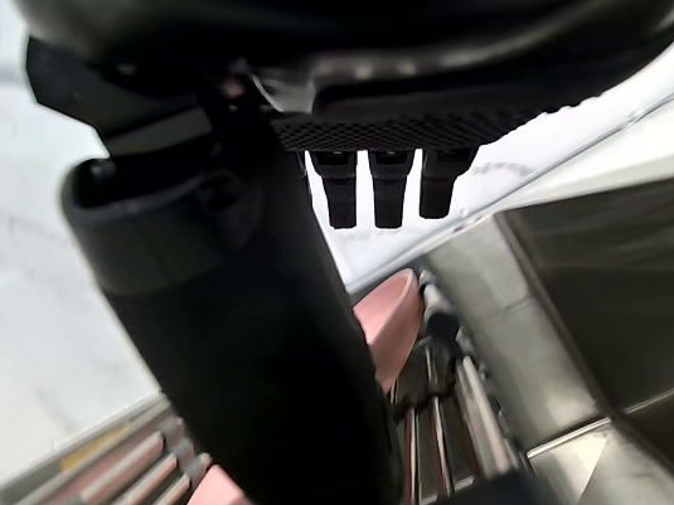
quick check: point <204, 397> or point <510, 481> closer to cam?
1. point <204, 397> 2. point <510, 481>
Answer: 1
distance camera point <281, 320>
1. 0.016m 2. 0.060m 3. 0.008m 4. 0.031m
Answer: 2
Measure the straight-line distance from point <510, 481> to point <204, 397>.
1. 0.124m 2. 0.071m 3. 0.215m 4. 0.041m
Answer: 2
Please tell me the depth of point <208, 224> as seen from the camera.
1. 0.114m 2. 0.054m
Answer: 2
